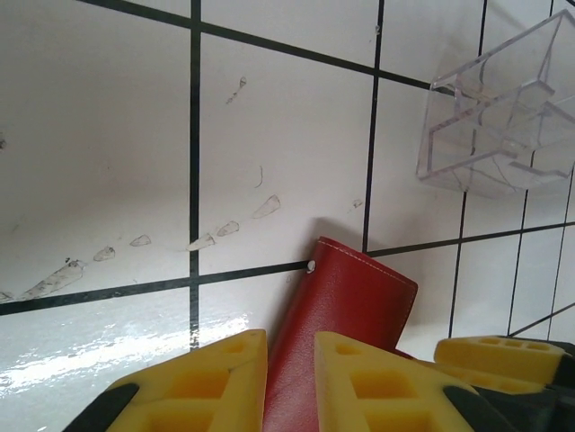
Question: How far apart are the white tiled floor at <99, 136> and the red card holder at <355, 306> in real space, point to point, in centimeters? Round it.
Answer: Straight-line distance, the white tiled floor at <99, 136> to the red card holder at <355, 306>: 13 centimeters.

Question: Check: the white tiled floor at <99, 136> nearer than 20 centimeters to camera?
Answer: yes

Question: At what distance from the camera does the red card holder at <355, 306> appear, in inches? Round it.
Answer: In camera coordinates, the red card holder at <355, 306> has a depth of 7 inches.

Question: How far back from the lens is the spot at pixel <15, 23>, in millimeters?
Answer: Seen from the camera, the spot at pixel <15, 23> lies at a depth of 105 millimeters.

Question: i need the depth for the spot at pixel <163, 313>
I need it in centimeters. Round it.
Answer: The camera sees the spot at pixel <163, 313> at a depth of 14 centimeters.

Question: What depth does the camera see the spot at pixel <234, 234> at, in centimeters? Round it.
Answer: The distance between the lens and the spot at pixel <234, 234> is 15 centimeters.

